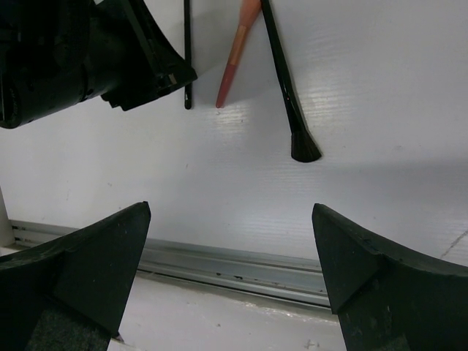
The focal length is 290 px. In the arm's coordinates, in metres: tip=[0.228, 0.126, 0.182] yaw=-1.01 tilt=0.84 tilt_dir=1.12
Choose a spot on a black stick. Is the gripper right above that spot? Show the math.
Black stick: at (187, 11)
Where the gripper would land: (318, 165)
Offset right in the image ≈ -0.156 m
Offset up in the image ≈ 0.168 m
Image right, in the arm's axes = (cos(yaw), sin(yaw)) = (cos(-1.01), sin(-1.01)) = (0.532, -0.847)
Image up, in the arm's axes = (-sin(yaw), cos(yaw)) = (0.847, 0.532)
Move = offset right × image right + offset up × image up = -0.156 × (0.532, -0.847) + 0.168 × (0.847, 0.532) = (0.059, 0.222) m
Target = tip + move = (0.228, 0.126) + (0.059, 0.222) = (0.287, 0.348) m
Length of the move = √(0.059² + 0.222²) = 0.230 m
Lined up (within 0.02 m)? 0.230 ≥ 0.02, so no
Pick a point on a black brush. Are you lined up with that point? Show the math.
Black brush: at (304, 150)
Where the gripper would land: (318, 165)
Offset right in the image ≈ -0.012 m
Offset up in the image ≈ 0.016 m
Image right, in the arm's axes = (cos(yaw), sin(yaw)) = (cos(-1.01), sin(-1.01)) = (0.532, -0.847)
Image up, in the arm's axes = (-sin(yaw), cos(yaw)) = (0.847, 0.532)
Move = offset right × image right + offset up × image up = -0.012 × (0.532, -0.847) + 0.016 × (0.847, 0.532) = (0.007, 0.019) m
Target = tip + move = (0.228, 0.126) + (0.007, 0.019) = (0.235, 0.145) m
Length of the move = √(0.007² + 0.019²) = 0.02025 m
Lined up (within 0.02 m)? 0.02025 ≥ 0.02, so no
